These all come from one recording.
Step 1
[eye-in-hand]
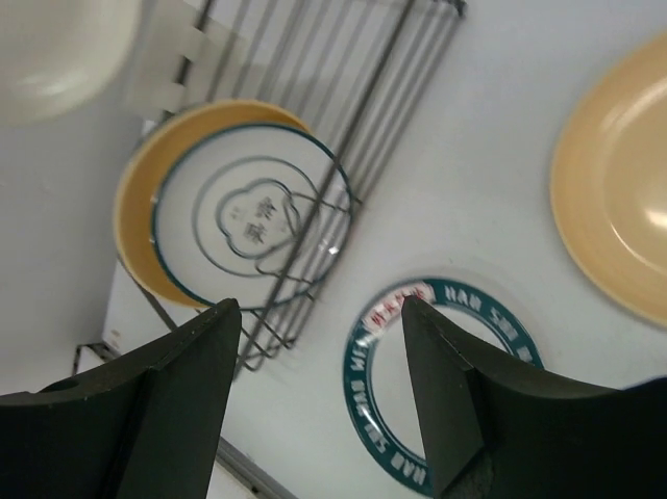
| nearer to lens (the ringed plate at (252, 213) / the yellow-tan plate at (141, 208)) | yellow-tan plate |
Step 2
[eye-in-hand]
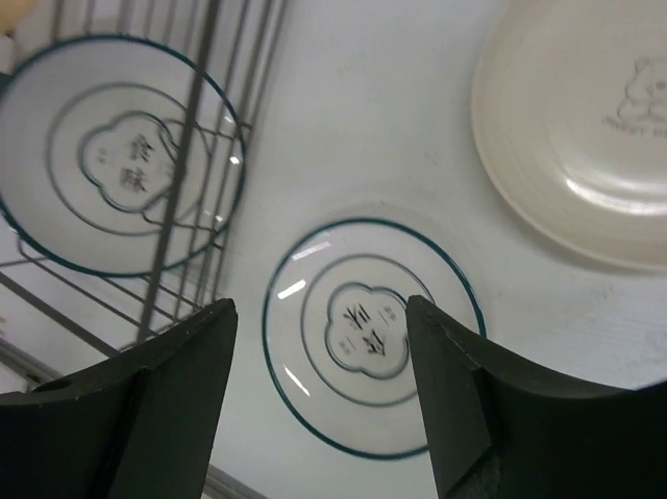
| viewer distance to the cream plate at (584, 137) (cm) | 24 |
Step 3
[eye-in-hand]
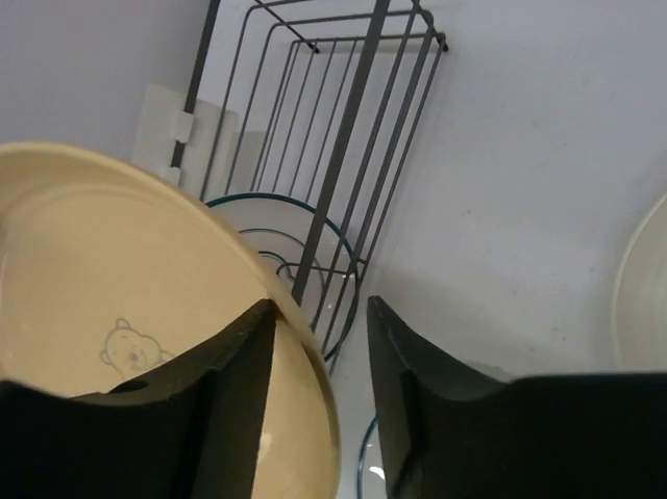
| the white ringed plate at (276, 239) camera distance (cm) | 33 |
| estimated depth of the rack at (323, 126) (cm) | 43 |
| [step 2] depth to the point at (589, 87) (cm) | 24 |
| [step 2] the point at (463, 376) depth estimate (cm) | 8 |
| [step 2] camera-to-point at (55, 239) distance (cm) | 29 |
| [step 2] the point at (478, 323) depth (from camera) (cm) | 28 |
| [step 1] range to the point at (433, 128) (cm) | 37 |
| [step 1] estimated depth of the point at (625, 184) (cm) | 28 |
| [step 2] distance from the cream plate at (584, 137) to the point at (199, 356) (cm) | 24 |
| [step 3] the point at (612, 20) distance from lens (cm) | 25 |
